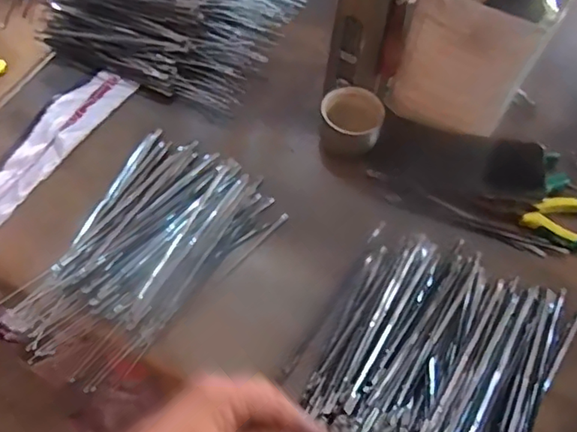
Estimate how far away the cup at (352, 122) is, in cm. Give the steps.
Endpoints: (351, 86), (351, 158)
Real size ~ 7.4 cm
Size in the image = 158 - 86 = 72 px
Focal length ~ 550 px
Distance from the camera = focal length * real size / size in the image = 550 * 7.4 / 72 = 56.5 cm
